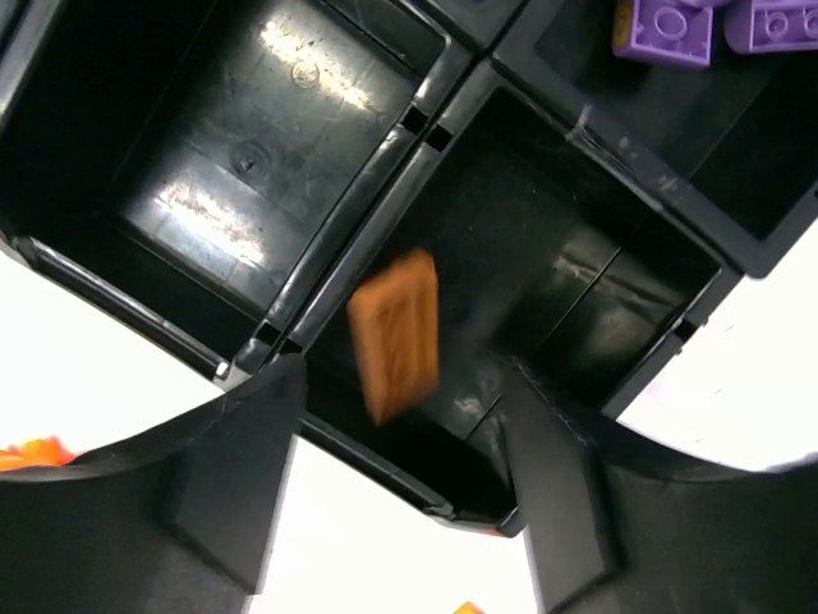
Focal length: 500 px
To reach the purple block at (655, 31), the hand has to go right.
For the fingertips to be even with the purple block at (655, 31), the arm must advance 12 centimetres.
